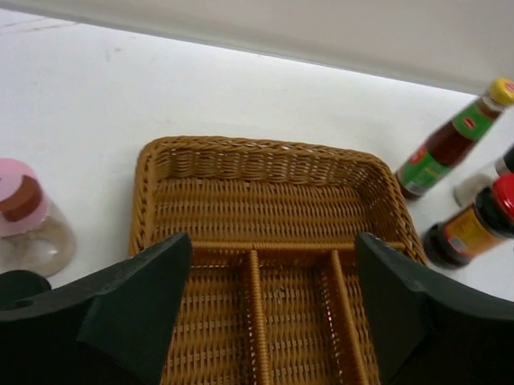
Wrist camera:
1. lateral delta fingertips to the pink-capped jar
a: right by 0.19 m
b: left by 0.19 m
b
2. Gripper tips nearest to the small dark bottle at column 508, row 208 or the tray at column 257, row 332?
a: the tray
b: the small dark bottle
a
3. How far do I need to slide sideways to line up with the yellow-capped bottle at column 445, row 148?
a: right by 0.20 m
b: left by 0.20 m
a
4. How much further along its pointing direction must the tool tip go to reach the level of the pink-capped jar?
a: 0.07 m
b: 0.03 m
a
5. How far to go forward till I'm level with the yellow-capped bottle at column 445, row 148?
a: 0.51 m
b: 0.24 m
b
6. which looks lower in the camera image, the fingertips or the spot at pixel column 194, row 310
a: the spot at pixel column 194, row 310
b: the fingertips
a
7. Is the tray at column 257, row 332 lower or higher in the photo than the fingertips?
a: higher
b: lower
b
